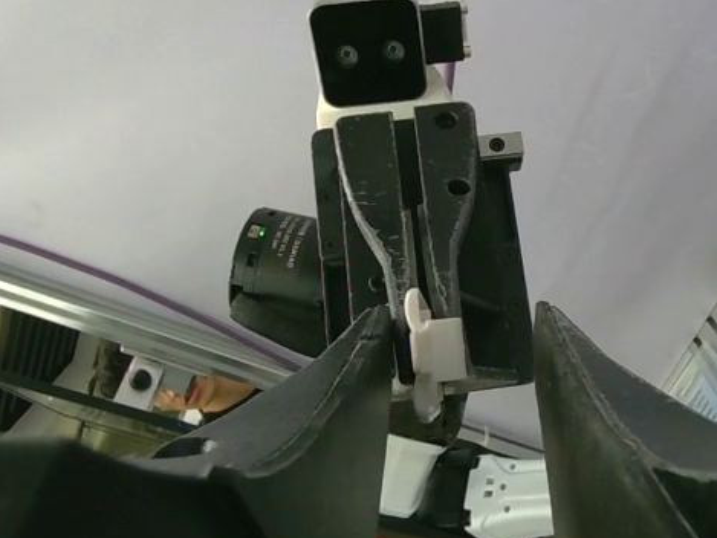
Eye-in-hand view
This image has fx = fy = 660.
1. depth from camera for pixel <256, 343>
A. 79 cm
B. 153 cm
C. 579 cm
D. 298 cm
A
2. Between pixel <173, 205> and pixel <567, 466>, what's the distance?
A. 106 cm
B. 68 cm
B
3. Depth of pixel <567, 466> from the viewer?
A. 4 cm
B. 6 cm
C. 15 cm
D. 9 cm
D
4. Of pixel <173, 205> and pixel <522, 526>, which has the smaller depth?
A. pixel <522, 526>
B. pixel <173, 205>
A
